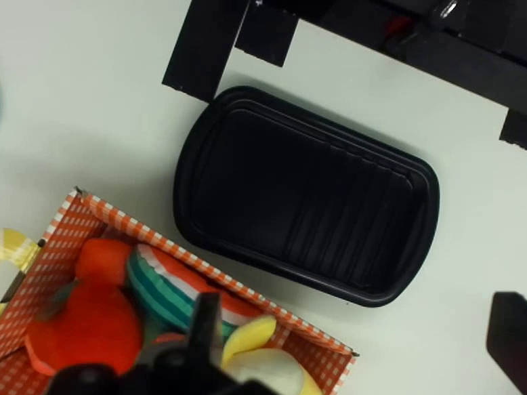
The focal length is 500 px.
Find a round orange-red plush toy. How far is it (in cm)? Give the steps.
Pixel: (93, 333)
Edge pixels: (26, 328), (141, 327)
Span in the image = √((141 − 26)² + (328 − 327)²) = 115 px
Real span ≈ 8.3 cm
Depth = focal length × real span ÷ span in the image = 500 × 8.3 ÷ 115 = 36.1 cm
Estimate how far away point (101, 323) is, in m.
0.36
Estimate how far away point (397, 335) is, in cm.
52.7
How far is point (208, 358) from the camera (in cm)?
12.1
